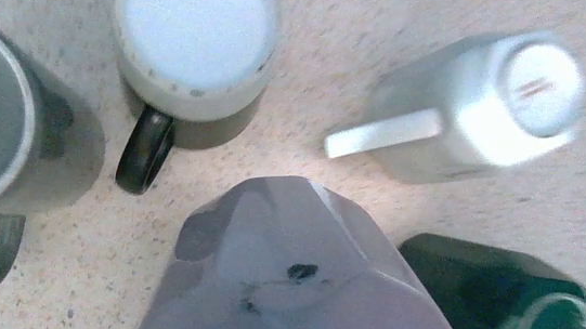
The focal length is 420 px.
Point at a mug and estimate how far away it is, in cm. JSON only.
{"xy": [196, 11], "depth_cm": 16.7}
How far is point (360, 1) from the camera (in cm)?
29.3
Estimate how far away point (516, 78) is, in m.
0.20
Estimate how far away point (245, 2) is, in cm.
17.1
